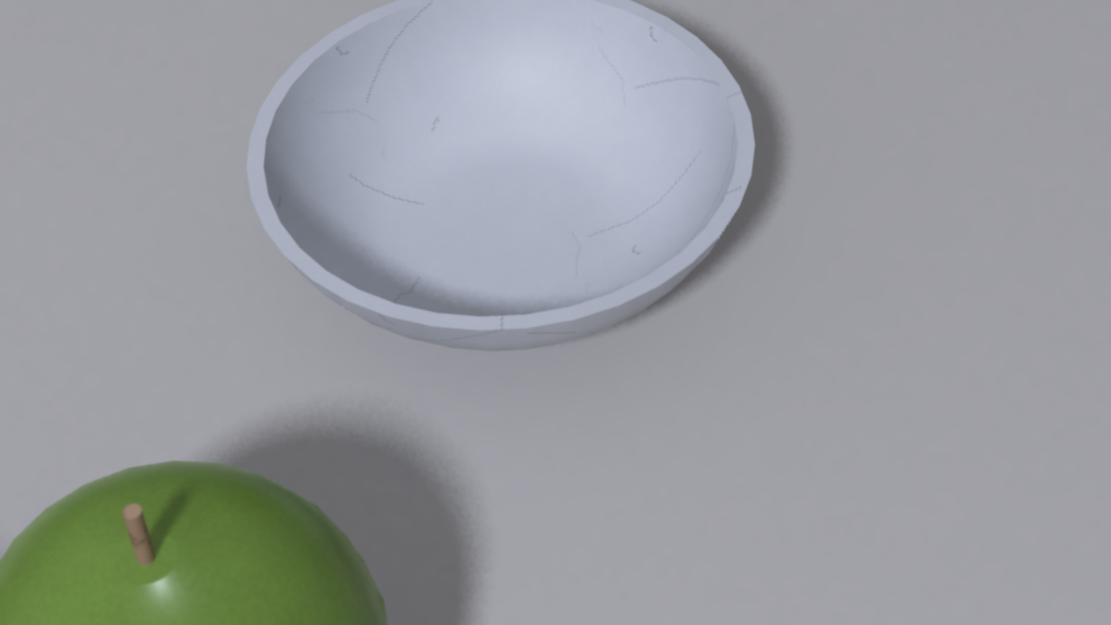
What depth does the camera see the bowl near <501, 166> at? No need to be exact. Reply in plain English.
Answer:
It's 16 inches away.
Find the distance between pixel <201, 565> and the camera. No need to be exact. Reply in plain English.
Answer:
Roughly 11 inches from the viewpoint.
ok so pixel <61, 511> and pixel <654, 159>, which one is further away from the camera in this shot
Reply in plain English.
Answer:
Pixel <654, 159> is deeper.
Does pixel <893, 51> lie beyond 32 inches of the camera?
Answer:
nope
